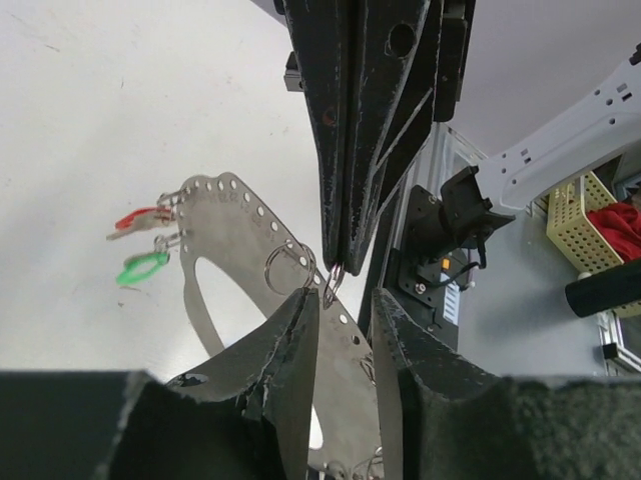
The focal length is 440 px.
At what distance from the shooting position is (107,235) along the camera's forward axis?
39.7 cm

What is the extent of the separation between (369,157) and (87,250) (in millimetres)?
324

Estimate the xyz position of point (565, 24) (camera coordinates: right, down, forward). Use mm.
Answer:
(352, -310, 599)

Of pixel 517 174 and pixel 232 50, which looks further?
pixel 232 50

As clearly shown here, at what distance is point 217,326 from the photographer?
0.413 meters

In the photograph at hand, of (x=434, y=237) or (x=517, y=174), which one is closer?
(x=517, y=174)

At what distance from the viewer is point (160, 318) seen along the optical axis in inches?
15.32

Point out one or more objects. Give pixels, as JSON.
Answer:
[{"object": "keyring", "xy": [288, 269]}]

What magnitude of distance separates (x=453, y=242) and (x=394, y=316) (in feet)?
1.597

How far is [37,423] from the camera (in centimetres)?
3.3

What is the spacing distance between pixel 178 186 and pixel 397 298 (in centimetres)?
28.8

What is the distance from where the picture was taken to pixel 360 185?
145 millimetres

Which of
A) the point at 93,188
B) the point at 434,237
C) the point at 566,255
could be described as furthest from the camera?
the point at 566,255

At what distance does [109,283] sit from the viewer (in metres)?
0.380

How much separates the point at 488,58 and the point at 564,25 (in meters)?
0.113

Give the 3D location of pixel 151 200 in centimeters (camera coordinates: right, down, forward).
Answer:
(-16.3, -3.8, 43.3)

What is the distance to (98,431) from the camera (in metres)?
0.032

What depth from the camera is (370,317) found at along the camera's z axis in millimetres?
516
